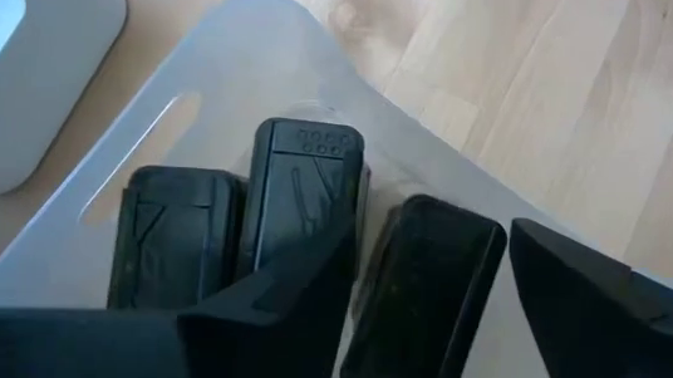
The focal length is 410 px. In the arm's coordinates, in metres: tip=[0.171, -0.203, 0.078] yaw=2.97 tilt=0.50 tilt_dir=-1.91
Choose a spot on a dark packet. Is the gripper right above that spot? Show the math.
Dark packet: pixel (430, 275)
Where the gripper would land: (419, 236)
Offset right in the image: about 0.002 m
Offset up in the image: about -0.010 m
Image right, in the arm's axes = (cos(yaw), sin(yaw)) = (cos(2.97), sin(2.97)) = (-0.985, 0.171)
Image up, in the arm's axes = (-sin(yaw), cos(yaw)) = (-0.171, -0.985)
Move = offset right * image right + offset up * image up = 0.002 * (-0.985, 0.171) + (-0.010) * (-0.171, -0.985) = (0.000, 0.010) m
Target = tip + move = (0.171, -0.203) + (0.000, 0.010) = (0.171, -0.193) m
Length of the move = sqrt(0.000^2 + 0.010^2) = 0.010 m
Lined up (within 0.02 m)? 0.010 < 0.02, so yes
